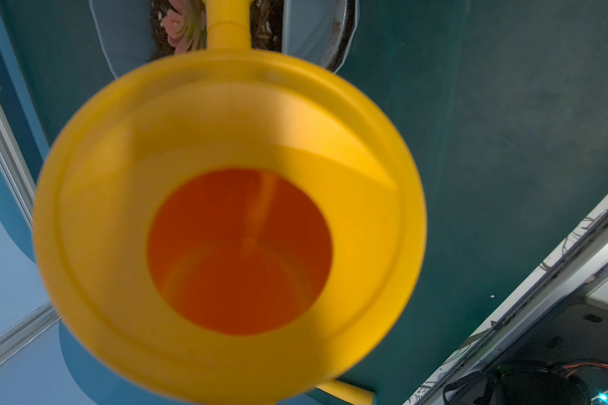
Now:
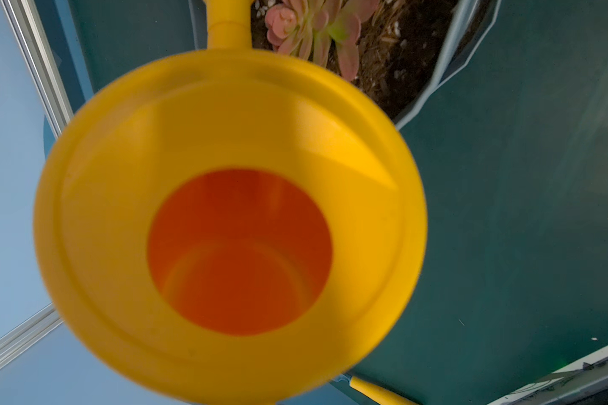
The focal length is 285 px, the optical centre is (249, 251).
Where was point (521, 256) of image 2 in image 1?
hidden
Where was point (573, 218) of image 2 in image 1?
[451, 188]
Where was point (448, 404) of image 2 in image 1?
[395, 386]
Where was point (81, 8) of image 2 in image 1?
[21, 39]
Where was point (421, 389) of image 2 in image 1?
[372, 376]
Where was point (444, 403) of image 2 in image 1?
[392, 385]
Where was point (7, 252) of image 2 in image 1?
out of view
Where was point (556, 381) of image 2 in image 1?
[475, 343]
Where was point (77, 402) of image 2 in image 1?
out of view
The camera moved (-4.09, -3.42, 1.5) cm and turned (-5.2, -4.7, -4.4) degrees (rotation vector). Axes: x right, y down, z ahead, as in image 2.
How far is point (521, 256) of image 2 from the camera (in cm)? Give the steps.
Match in image 1: hidden, so can't triangulate
Depth: about 24.3 cm
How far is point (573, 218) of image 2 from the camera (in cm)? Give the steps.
Match in image 1: (451, 188)
Lens distortion: small
With the camera's turn undone = (451, 188) rotated by (5.2, 4.7, 4.4) degrees = (500, 173)
Disparity in x = 500 - 573 = -73 px
Pixels from centre = 500 - 249 = 251 px
Depth = (focal length * move right - pixels from centre * move ahead) / disparity = (285 * (-4.09) - 251 * 1.5) / (-73) = (-1165.65 - 376.5) / (-73) = -1542.15 / (-73) = 21.1 cm
